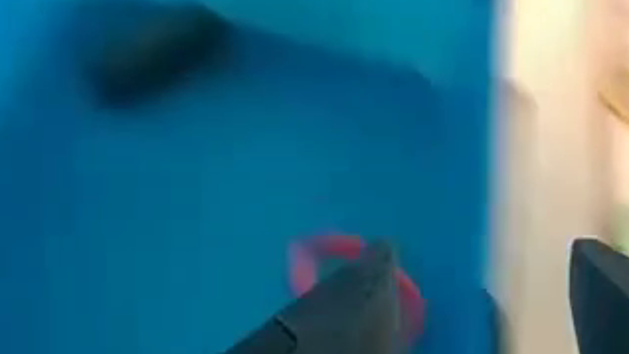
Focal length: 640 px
distant one of pixel (182,82), pixel (182,264): pixel (182,82)
camera depth of pixel (155,64): 26.9 centimetres
range to pixel (200,329): 21.6 centimetres
pixel (32,295)/pixel (594,218) farther from lens: pixel (594,218)
